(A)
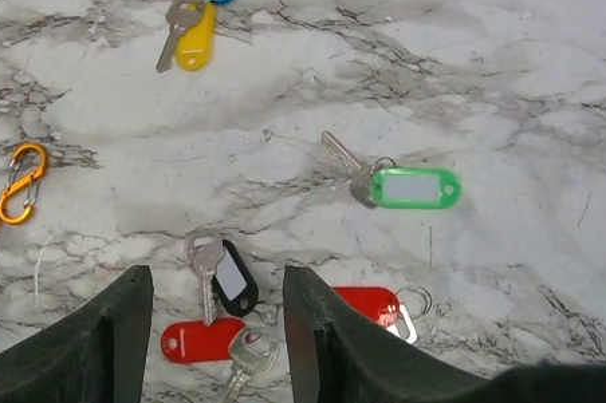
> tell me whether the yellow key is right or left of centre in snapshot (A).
left
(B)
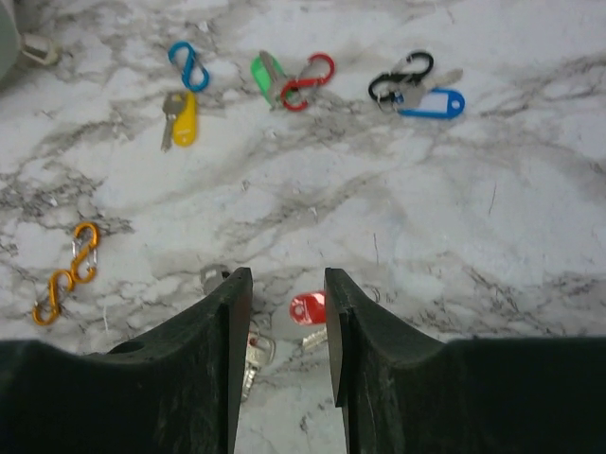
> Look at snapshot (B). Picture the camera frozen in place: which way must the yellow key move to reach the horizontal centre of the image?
right
